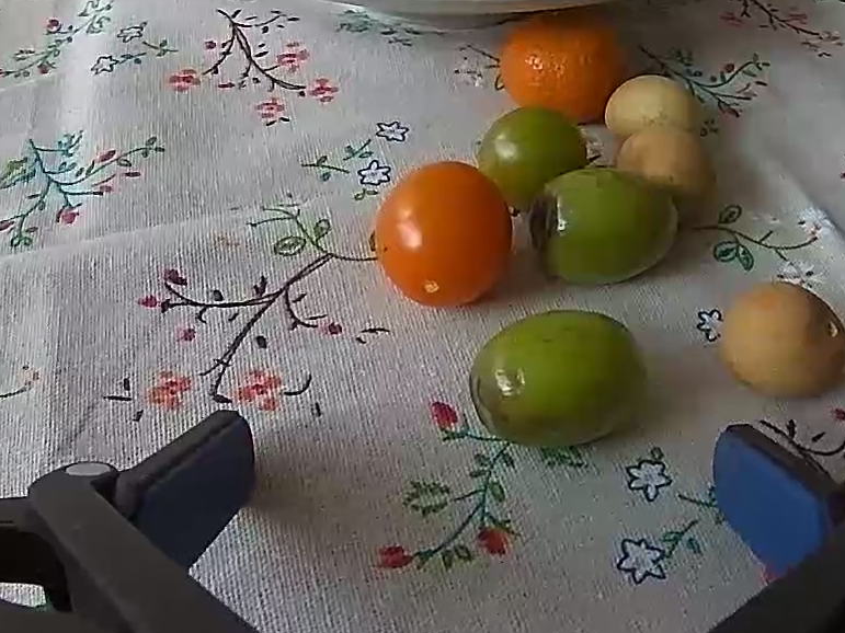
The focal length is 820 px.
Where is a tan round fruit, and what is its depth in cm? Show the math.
Location: (783, 337)
Edge pixels: (784, 280), (784, 400)
Span in the image = 400 - 280 = 120 px
Physical span: about 2.6 cm
Distance from the camera = focal length * physical span / span in the image = 820 * 2.6 / 120 = 17.8 cm
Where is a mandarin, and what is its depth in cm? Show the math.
Location: (563, 67)
Edge pixels: (502, 45), (623, 81)
Span in the image = sqrt((623 - 502)^2 + (81 - 45)^2) = 126 px
Physical span: about 3.7 cm
Distance from the camera = focal length * physical span / span in the image = 820 * 3.7 / 126 = 24.1 cm
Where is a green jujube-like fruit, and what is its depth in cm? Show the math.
Location: (604, 226)
Edge pixels: (529, 226), (680, 226)
Span in the image = 680 - 529 = 151 px
Physical span: about 3.6 cm
Distance from the camera = focal length * physical span / span in the image = 820 * 3.6 / 151 = 19.5 cm
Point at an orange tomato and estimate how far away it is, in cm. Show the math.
Location: (445, 233)
Edge pixels: (443, 161), (443, 308)
Span in the image = 308 - 161 = 147 px
Physical span: about 3.3 cm
Distance from the camera = focal length * physical span / span in the image = 820 * 3.3 / 147 = 18.4 cm
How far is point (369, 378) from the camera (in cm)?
17.1
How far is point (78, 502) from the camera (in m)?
0.08
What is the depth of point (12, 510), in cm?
8.4
